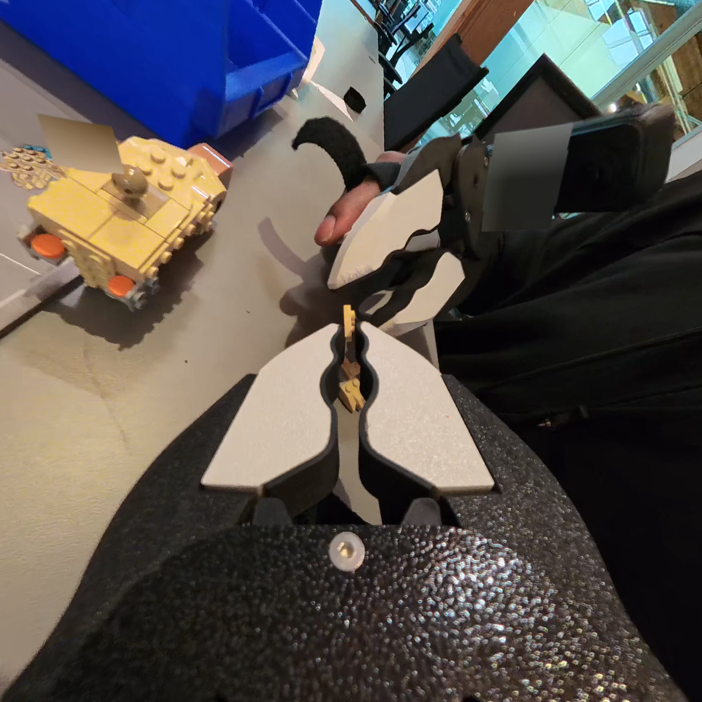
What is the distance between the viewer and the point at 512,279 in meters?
0.385

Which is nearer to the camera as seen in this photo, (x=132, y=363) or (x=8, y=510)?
(x=8, y=510)

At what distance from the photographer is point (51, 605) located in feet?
0.283

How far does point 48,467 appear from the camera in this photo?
98 millimetres

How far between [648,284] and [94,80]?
417 millimetres

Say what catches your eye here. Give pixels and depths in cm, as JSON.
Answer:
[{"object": "small tan plate", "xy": [348, 316], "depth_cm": 13.8}, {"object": "blue bin", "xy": [171, 57], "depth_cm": 16.0}, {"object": "tan Lego build", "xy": [125, 224], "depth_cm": 10.5}]

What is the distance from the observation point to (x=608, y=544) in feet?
0.600

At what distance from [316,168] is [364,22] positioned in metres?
2.317

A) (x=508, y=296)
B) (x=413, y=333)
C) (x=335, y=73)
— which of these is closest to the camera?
(x=413, y=333)

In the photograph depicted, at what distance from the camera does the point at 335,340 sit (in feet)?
0.372

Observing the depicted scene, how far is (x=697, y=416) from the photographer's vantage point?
19.0 centimetres

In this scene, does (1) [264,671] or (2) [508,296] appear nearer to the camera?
(1) [264,671]

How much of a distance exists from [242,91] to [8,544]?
0.249 metres

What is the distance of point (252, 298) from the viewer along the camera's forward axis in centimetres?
18.4

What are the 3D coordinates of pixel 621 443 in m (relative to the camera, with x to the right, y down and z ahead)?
(0.189, 0.065, 0.205)

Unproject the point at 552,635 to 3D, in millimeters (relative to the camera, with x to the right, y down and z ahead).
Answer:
(28, 39, 41)

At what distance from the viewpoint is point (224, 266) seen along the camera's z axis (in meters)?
0.182

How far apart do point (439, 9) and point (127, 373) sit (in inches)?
230.19
